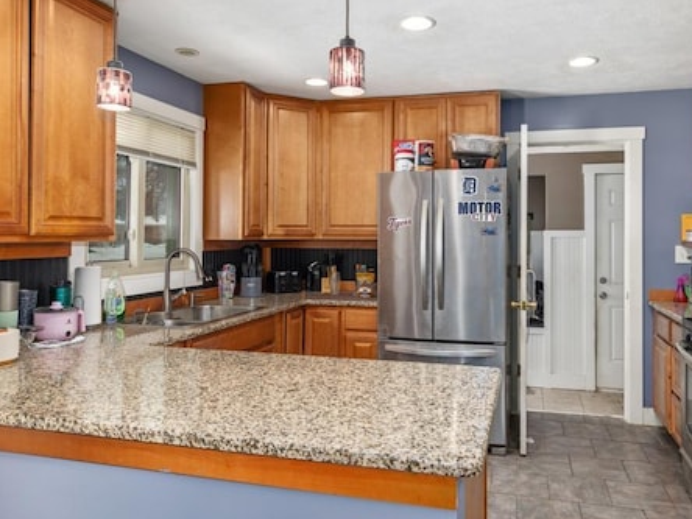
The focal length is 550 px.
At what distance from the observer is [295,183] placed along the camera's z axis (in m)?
4.08

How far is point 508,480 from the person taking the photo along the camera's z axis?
2982mm

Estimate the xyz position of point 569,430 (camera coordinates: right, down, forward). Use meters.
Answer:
(1.51, 1.16, 3.68)

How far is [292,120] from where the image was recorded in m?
4.05

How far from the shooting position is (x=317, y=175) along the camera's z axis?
413 centimetres

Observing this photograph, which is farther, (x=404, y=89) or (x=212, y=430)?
(x=404, y=89)

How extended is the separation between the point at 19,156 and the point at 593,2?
2365 millimetres

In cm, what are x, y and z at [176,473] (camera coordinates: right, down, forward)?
(-39, 50, 135)

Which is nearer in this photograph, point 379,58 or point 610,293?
point 379,58

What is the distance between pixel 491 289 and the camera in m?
3.30

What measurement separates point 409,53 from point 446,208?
951 mm

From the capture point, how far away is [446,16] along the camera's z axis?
245cm

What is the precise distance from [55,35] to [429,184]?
2.10 meters

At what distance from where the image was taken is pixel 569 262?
15.1ft

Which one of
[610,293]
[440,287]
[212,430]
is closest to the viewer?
[212,430]

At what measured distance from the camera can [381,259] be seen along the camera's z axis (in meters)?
3.57

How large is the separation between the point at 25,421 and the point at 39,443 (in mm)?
85

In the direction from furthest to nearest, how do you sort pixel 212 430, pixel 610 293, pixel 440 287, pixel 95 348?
1. pixel 610 293
2. pixel 440 287
3. pixel 95 348
4. pixel 212 430

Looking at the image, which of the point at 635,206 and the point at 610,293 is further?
the point at 610,293

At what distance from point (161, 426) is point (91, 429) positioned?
0.18 metres

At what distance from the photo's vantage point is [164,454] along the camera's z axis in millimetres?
1353

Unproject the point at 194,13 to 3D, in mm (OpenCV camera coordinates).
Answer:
(-689, -1125, 2516)

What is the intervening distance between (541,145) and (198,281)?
2.59 metres
